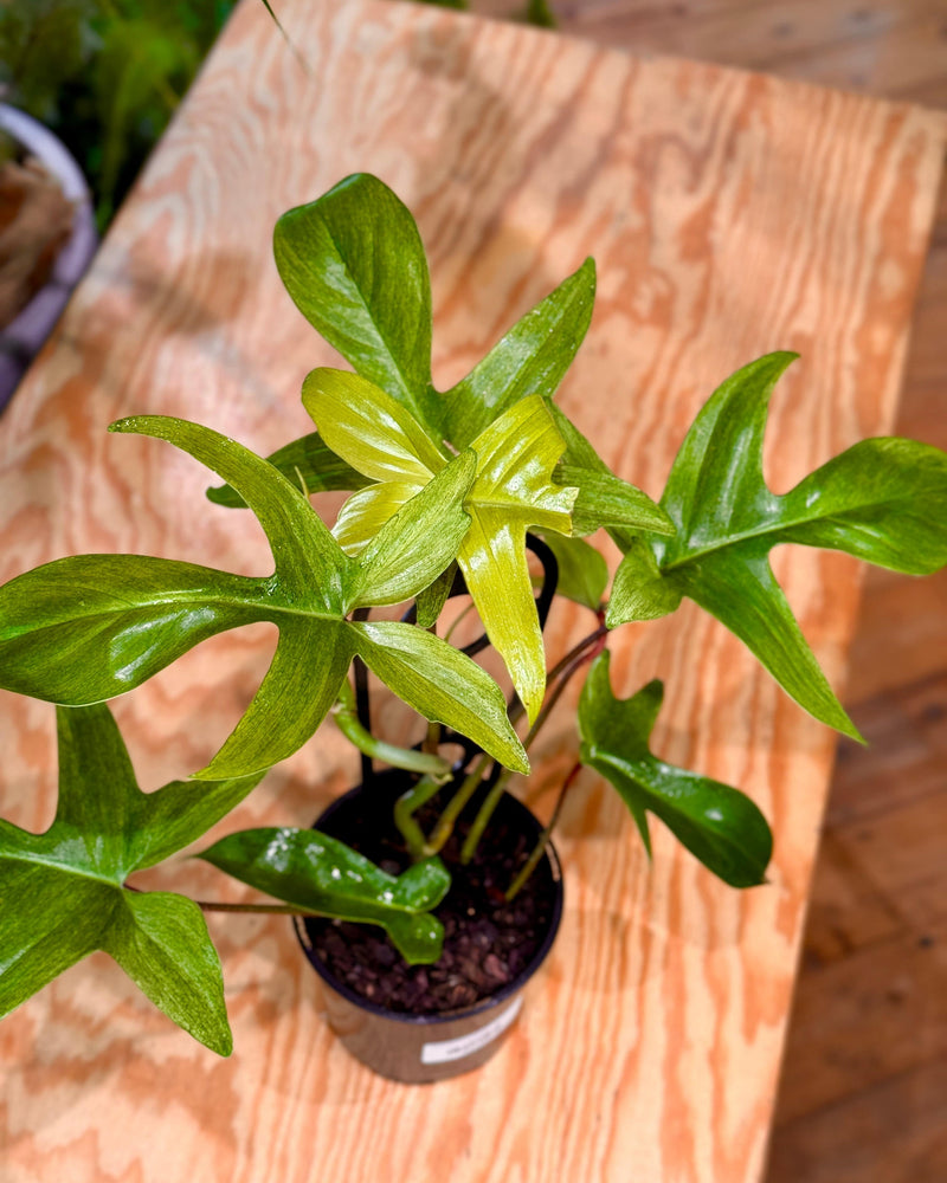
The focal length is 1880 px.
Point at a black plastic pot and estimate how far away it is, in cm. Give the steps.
Position in the image: (442, 1028)
Endpoints: (408, 782), (423, 1083)
Size in pixels = sqrt((423 - 408)**2 + (1083 - 782)**2) = 301 px
Real size ~ 14.9 cm
Depth = focal length * real size / size in pixels = 1880 * 14.9 / 301 = 93.1 cm
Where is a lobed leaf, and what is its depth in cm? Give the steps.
Position in the image: (364, 284)
Endpoints: (323, 196), (432, 424)
Size in pixels = sqrt((432 - 323)**2 + (424 - 196)**2) = 253 px
Real size ~ 10.6 cm
Depth = focal length * real size / size in pixels = 1880 * 10.6 / 253 = 78.8 cm
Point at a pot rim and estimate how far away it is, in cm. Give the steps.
Position in the image: (472, 1007)
Endpoints: (328, 986), (562, 905)
Size in pixels = sqrt((562 - 328)**2 + (986 - 905)**2) = 248 px
Real size ~ 11.7 cm
Depth = focal length * real size / size in pixels = 1880 * 11.7 / 248 = 88.7 cm
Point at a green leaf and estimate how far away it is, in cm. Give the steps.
Position in the image: (485, 503)
Endpoints: (336, 370), (545, 690)
Size in pixels = sqrt((545 - 336)**2 + (690 - 370)**2) = 382 px
Real size ~ 14.8 cm
Depth = focal length * real size / size in pixels = 1880 * 14.8 / 382 = 72.8 cm
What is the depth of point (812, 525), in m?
0.82
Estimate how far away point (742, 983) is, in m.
1.01
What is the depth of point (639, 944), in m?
1.02
